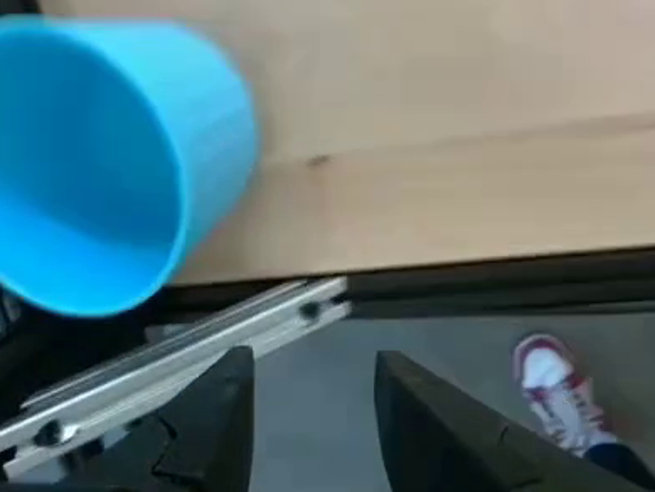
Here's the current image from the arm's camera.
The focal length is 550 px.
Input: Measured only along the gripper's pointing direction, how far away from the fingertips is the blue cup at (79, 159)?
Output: 14.2 cm.
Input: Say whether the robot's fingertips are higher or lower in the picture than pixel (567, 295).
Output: Lower.
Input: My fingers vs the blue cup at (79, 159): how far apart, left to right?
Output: Left: 9.3 cm.
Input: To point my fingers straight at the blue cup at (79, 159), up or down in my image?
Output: Up.
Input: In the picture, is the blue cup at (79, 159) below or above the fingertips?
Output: Above.
